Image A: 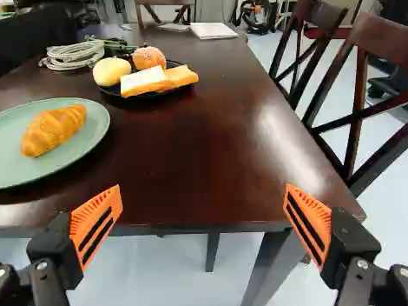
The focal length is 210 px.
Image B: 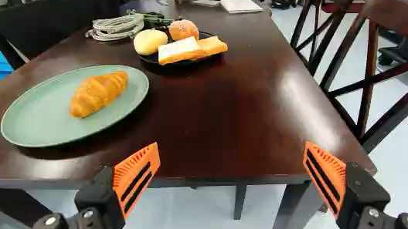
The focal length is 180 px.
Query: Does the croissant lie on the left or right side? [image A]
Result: left
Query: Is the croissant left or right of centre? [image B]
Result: left
